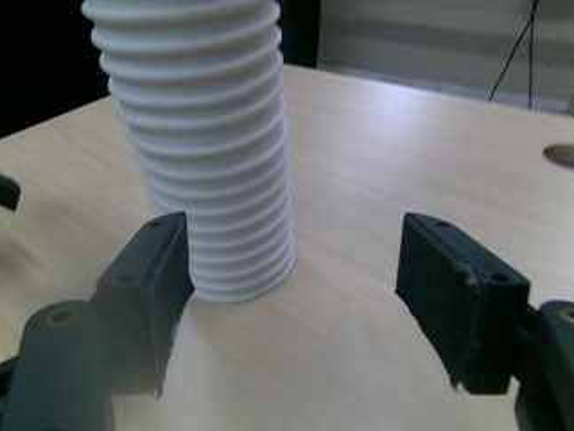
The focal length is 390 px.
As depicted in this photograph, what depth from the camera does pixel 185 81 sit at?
0.527 ft

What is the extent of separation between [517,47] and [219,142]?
5.040 feet

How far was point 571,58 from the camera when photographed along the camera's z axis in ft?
4.241

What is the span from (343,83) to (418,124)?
145mm

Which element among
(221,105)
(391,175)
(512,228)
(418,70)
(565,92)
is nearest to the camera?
(221,105)

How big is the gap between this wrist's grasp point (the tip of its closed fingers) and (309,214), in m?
0.201

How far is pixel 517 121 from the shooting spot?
418mm

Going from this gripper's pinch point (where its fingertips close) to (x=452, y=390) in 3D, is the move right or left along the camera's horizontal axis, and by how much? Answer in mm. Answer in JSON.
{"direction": "right", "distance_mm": 81}

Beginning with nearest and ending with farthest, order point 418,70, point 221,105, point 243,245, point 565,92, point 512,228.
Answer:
1. point 221,105
2. point 243,245
3. point 512,228
4. point 565,92
5. point 418,70

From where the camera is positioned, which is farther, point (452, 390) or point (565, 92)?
point (565, 92)

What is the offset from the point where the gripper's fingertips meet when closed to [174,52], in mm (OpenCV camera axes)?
(-46, -73, 40)

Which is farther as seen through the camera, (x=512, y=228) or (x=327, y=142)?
(x=327, y=142)

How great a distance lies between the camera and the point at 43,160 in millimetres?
409

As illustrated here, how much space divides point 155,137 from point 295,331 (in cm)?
13.3

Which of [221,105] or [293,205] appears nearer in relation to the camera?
[221,105]

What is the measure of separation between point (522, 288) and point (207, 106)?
0.138m

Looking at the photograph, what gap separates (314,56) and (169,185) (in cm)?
162.6

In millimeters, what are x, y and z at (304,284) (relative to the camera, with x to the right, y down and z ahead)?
(11, 45, 256)

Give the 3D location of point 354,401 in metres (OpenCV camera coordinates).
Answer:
(0.033, 0.093, 0.196)

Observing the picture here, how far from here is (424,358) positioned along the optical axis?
21.2cm

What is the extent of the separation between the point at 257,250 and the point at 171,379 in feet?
0.279

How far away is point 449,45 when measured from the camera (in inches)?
58.98

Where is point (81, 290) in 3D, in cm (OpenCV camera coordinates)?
(-14.3, 5.2, 26.0)

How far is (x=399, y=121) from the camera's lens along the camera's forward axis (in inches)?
16.94

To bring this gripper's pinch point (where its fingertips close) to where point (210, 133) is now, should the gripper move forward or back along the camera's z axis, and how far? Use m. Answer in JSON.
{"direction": "forward", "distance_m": 0.066}

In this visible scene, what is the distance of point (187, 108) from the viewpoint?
168 mm

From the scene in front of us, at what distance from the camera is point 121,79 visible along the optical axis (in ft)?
0.561
